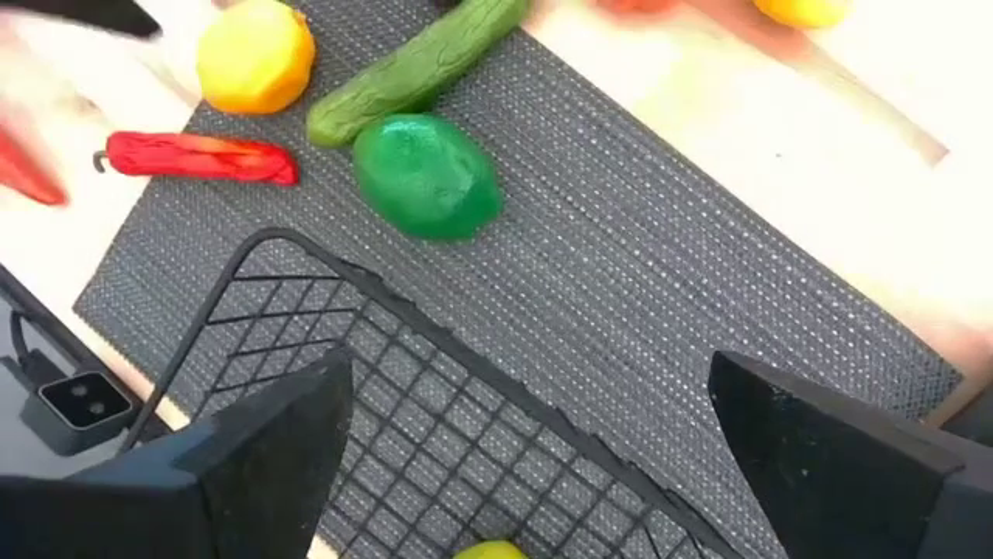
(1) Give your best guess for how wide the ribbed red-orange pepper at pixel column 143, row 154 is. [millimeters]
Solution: 27 millimeters
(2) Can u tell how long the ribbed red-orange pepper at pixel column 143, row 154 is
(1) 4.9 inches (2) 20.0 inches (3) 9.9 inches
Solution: 1
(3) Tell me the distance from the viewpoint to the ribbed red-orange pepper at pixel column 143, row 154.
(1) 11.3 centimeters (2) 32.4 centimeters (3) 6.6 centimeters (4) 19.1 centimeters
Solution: 2
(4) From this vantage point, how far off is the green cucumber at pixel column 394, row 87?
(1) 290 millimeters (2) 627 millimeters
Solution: 1
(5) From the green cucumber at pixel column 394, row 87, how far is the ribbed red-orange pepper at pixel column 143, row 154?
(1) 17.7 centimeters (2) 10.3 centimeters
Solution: 1
